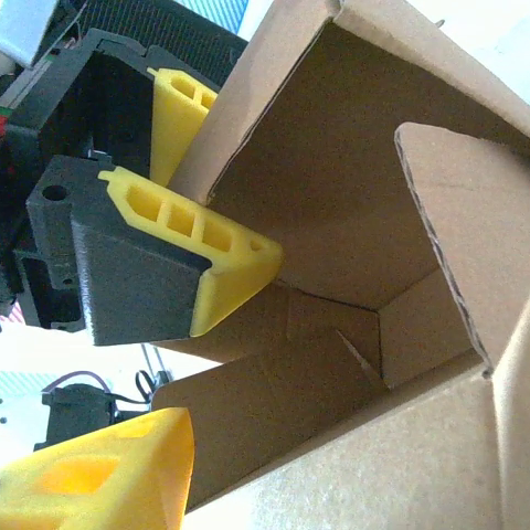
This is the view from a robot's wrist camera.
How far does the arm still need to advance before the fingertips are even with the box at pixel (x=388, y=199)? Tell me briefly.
110 millimeters in the pointing direction.
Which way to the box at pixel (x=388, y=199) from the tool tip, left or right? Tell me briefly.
Going by the photo, right.
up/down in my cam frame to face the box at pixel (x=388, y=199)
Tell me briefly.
Direction: up.
